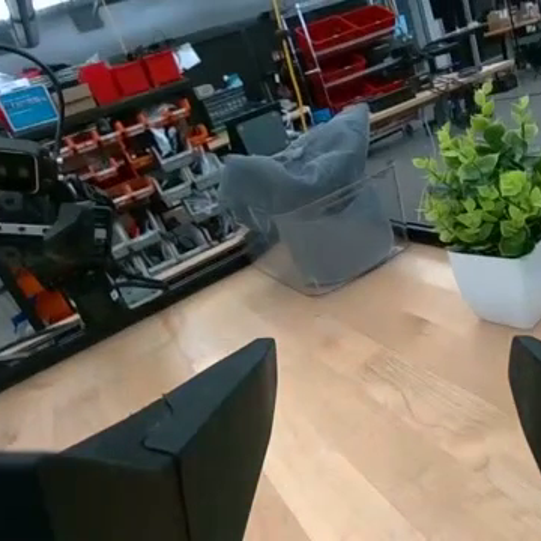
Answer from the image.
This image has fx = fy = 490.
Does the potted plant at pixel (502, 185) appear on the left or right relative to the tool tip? right
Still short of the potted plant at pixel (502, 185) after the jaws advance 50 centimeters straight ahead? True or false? false
